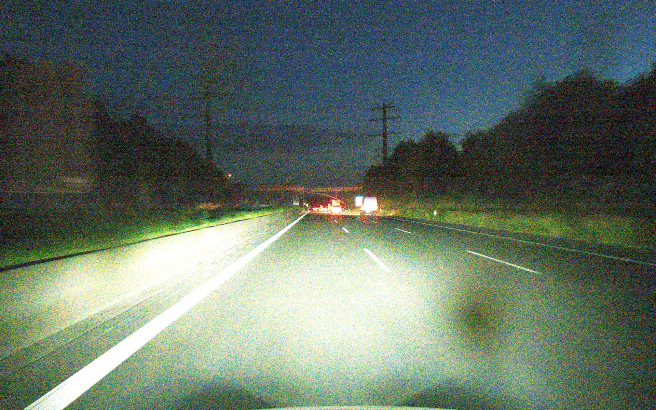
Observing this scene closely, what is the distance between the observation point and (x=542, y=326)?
7.27 meters

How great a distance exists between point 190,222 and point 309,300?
6414mm

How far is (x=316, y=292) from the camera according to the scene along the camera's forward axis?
1001cm

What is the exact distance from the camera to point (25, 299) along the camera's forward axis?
240 inches

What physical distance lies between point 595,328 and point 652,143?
2569 cm

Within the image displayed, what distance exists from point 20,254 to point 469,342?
5.29 metres

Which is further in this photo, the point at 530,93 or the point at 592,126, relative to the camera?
the point at 530,93

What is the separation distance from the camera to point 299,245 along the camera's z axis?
69.0 feet

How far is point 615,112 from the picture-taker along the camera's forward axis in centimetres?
3380

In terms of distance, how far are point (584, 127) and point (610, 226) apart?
12241 millimetres

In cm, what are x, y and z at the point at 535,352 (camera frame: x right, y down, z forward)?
(217, 154, 593)

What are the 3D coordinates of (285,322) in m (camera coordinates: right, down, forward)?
(-0.64, 1.54, 7.41)

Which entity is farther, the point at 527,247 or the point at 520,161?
the point at 520,161

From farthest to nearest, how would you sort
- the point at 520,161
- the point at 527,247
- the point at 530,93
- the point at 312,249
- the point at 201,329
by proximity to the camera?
1. the point at 530,93
2. the point at 520,161
3. the point at 527,247
4. the point at 312,249
5. the point at 201,329

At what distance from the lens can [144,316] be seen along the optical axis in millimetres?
7740

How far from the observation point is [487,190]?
60.7 meters

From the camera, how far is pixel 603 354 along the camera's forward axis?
5.88 meters

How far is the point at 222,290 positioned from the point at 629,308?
6790mm

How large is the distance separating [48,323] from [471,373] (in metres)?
4.76

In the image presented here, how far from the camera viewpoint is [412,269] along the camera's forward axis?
13512mm

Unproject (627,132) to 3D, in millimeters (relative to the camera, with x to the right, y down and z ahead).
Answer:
(16349, -3689, 30637)

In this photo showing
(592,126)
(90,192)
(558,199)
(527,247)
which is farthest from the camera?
(558,199)

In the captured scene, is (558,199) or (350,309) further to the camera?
(558,199)
